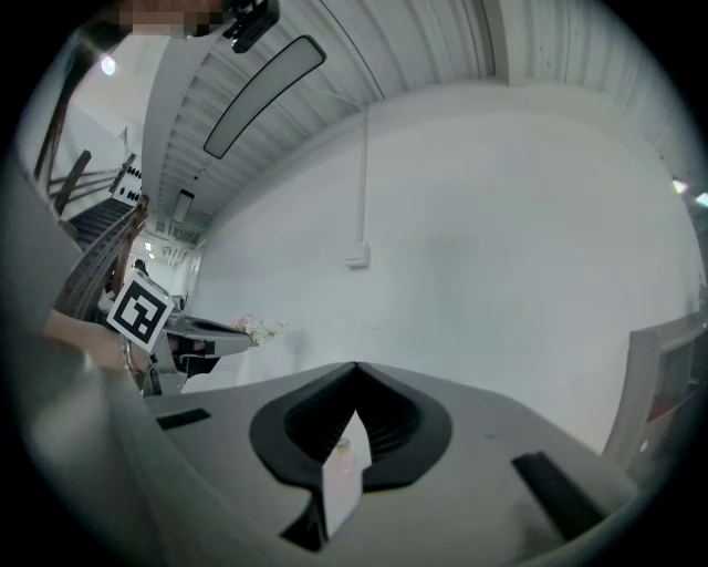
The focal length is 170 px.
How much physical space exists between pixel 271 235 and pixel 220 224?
5.726 ft

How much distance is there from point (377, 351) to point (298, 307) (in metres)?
0.445

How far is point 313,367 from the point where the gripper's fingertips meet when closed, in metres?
0.677

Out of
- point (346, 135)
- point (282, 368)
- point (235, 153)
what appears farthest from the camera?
point (235, 153)

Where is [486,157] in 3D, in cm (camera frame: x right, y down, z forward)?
(53.9, -50.3, 48.9)

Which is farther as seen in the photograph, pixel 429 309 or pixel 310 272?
pixel 310 272

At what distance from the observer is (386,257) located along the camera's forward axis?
616 mm

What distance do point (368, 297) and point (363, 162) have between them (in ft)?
2.400

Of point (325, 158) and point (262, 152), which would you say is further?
point (262, 152)

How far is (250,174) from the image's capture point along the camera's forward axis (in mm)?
1675

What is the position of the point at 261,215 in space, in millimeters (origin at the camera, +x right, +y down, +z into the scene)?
(-790, -541, 1247)

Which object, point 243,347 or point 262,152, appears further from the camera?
point 262,152

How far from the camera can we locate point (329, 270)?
739mm

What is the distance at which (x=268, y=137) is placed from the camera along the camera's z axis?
4.038 feet

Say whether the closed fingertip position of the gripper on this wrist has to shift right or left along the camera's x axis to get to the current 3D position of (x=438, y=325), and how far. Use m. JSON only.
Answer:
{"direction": "right", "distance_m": 0.265}

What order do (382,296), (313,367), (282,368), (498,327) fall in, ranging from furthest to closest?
(282,368) > (313,367) > (382,296) > (498,327)

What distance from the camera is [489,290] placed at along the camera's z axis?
424mm

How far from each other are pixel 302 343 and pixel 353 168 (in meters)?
0.947

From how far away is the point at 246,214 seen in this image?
1.472 metres

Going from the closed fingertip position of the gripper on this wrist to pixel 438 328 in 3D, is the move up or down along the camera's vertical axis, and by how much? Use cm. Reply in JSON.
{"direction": "down", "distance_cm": 9.8}

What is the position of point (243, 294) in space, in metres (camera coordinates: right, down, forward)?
(-0.833, 0.107, 1.110)

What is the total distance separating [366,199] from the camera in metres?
0.726

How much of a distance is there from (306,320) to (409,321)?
0.461 meters

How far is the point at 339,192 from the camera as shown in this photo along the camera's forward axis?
83.0 centimetres

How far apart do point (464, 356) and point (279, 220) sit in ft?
4.080

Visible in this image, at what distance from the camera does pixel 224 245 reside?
163.6cm

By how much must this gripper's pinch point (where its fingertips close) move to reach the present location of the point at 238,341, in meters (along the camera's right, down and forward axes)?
(-0.155, 0.033, 0.089)
